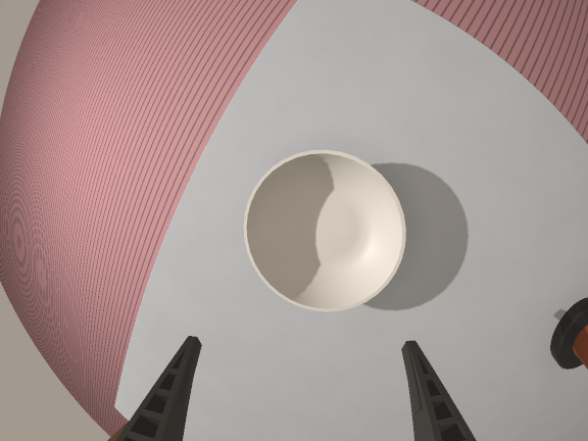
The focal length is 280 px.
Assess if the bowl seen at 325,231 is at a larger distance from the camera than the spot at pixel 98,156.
no
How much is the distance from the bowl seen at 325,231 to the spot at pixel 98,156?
They're about 1.842 metres apart.
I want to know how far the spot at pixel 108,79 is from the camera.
Maybe 1.370 metres.
